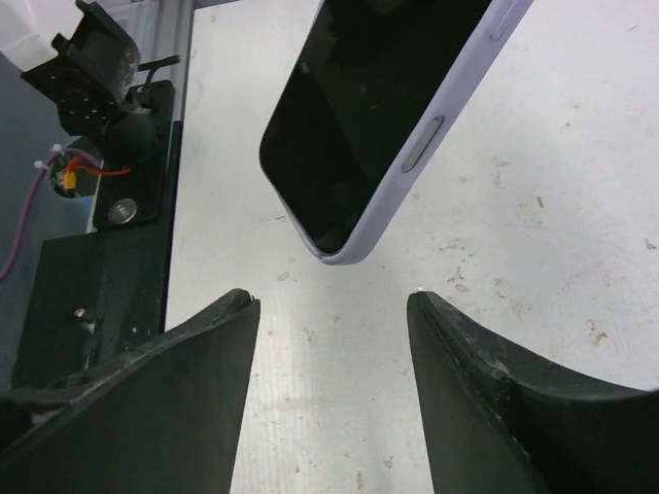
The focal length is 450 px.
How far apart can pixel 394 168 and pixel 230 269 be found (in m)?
0.310

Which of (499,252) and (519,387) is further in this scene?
(499,252)

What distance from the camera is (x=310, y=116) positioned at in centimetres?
16.2

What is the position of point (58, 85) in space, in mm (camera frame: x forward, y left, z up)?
(371, 224, 133)

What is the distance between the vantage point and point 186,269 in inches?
16.64

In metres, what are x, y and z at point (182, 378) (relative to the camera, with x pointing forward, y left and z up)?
(0.081, 0.026, -0.024)

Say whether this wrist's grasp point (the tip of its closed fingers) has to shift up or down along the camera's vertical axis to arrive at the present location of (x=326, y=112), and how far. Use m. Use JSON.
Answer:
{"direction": "up", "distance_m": 0.064}

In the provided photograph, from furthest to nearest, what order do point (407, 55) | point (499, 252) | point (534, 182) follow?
point (534, 182), point (499, 252), point (407, 55)

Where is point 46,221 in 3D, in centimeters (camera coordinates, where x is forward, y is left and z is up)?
(47.4, 29.8, 2.7)

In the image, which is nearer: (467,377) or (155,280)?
(467,377)

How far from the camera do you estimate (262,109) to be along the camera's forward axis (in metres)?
0.508

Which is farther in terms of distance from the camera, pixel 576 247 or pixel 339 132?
pixel 576 247

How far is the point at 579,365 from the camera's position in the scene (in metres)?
0.328

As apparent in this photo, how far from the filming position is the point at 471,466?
8.2 centimetres

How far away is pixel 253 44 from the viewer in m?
0.566

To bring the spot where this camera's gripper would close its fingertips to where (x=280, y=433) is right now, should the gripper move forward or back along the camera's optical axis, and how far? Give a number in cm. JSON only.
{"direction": "forward", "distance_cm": 19.0}

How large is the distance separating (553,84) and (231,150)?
34.8cm

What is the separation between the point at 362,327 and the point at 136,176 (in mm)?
293

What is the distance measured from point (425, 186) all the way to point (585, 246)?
147 mm

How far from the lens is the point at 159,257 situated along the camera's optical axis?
431mm

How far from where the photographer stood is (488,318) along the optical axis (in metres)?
0.355

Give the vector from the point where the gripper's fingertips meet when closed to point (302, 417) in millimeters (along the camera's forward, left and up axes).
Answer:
(193, 21, -113)

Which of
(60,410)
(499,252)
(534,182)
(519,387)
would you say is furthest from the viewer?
(534,182)

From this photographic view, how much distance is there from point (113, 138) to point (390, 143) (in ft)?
1.311

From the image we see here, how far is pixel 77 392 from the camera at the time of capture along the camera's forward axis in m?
0.066

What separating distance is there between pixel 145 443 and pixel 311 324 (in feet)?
1.030

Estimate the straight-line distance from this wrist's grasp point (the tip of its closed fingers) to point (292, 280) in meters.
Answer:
0.253
